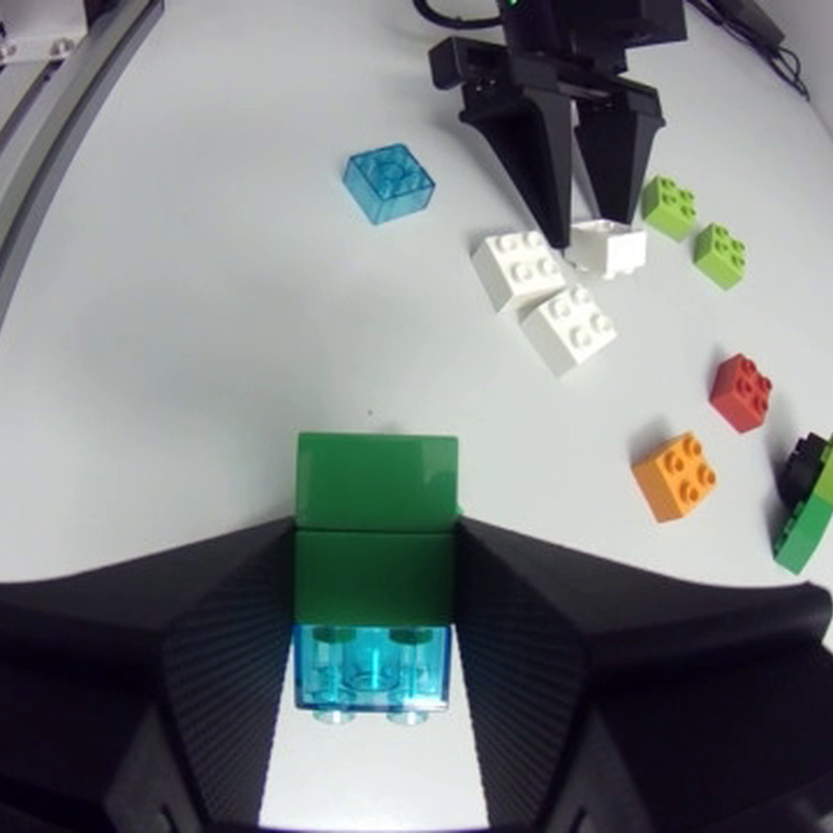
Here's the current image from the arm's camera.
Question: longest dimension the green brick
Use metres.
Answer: Around 0.031 m.

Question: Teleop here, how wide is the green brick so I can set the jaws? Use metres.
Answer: Around 0.018 m.

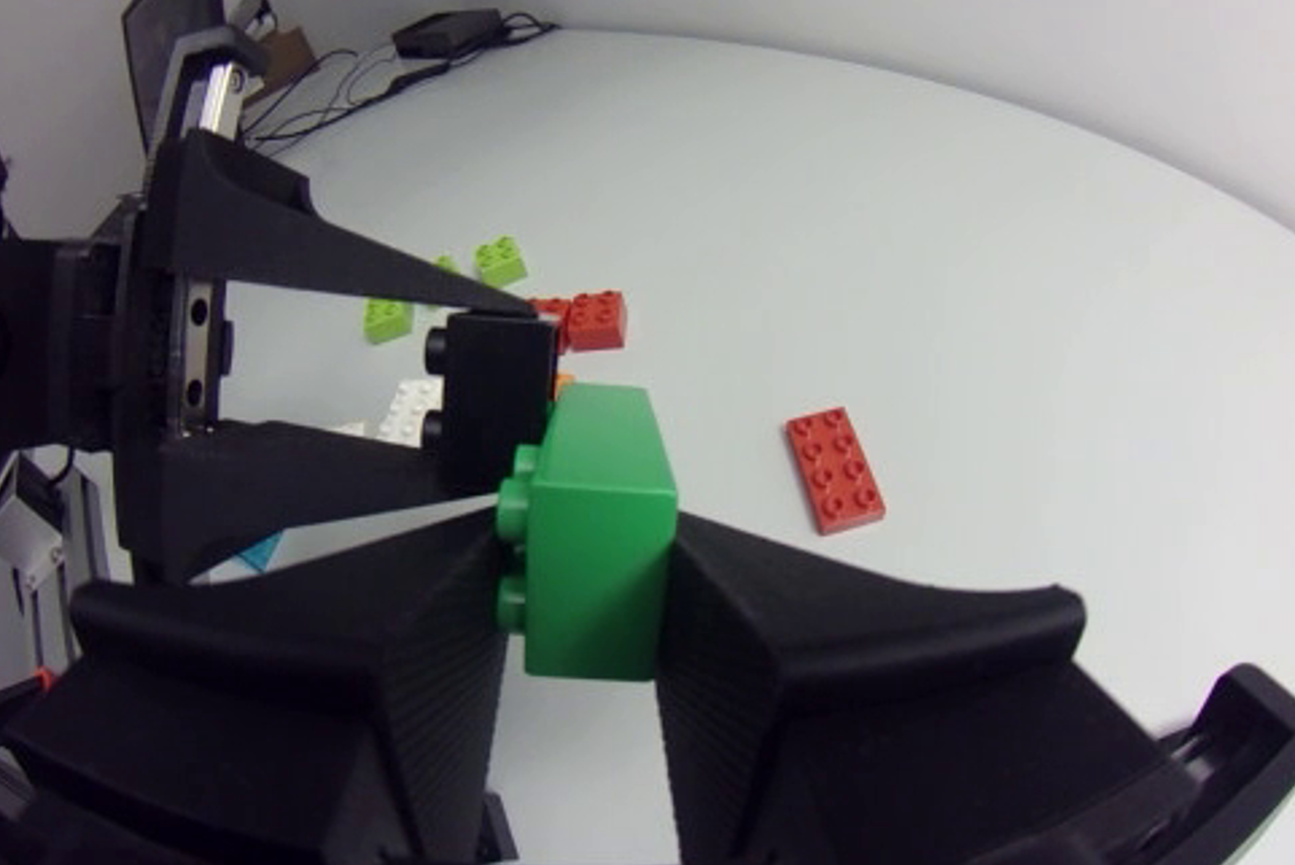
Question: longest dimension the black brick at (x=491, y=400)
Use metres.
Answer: Around 0.032 m.

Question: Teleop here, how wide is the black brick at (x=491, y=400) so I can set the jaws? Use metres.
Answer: Around 0.019 m.

